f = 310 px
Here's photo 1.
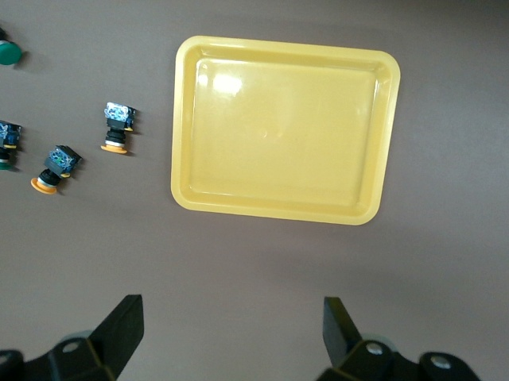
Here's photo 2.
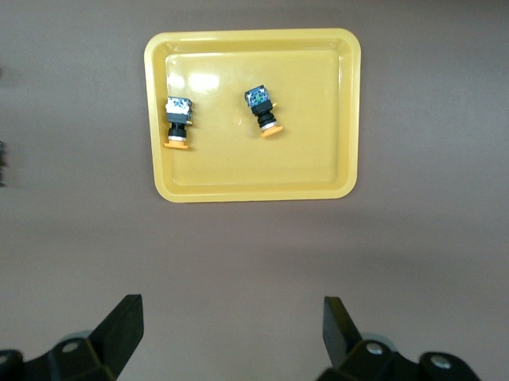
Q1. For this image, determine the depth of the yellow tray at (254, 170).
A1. 53.3 cm

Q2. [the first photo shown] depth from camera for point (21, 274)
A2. 56.3 cm

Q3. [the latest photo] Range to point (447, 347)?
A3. 59.7 cm

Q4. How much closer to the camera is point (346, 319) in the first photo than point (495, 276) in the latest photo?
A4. 44.7 cm

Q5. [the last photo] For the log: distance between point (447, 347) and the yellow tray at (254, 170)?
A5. 51.4 cm

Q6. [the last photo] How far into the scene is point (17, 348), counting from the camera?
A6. 59.7 cm

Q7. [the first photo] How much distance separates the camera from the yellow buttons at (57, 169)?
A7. 49.5 cm

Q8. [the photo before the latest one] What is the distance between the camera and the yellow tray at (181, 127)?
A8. 47.5 cm

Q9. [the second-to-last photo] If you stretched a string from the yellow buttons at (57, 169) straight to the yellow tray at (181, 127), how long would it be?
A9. 21.9 cm

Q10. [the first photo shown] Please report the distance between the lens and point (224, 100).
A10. 49.2 cm

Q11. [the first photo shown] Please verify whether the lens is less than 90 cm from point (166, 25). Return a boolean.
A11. true

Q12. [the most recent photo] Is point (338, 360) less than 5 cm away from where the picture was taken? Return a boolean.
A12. false

